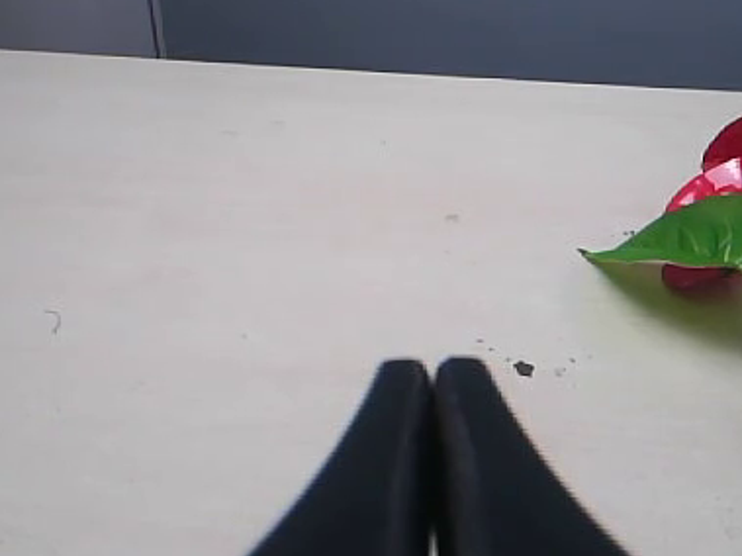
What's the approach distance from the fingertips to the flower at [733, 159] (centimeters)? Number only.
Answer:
36.0
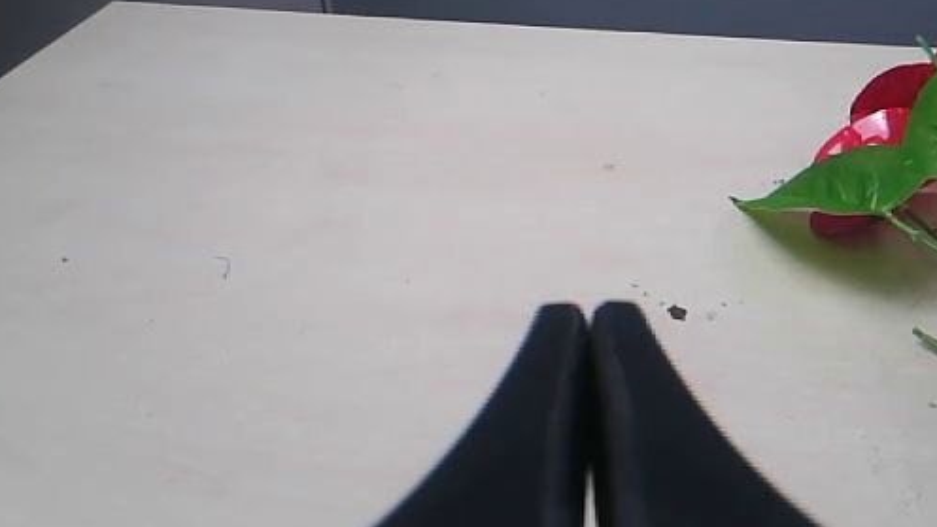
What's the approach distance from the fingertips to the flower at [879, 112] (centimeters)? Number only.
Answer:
35.8
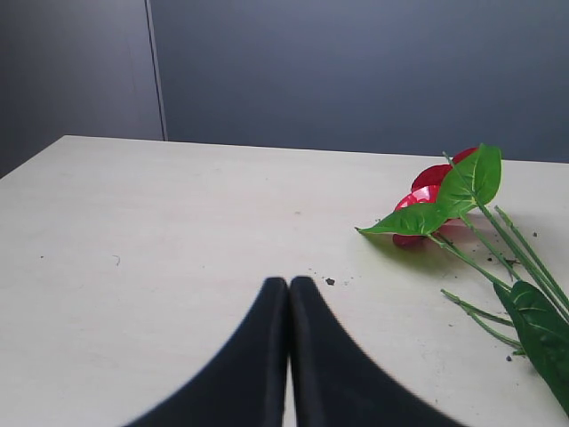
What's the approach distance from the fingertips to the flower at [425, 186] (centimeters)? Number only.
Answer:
36.1
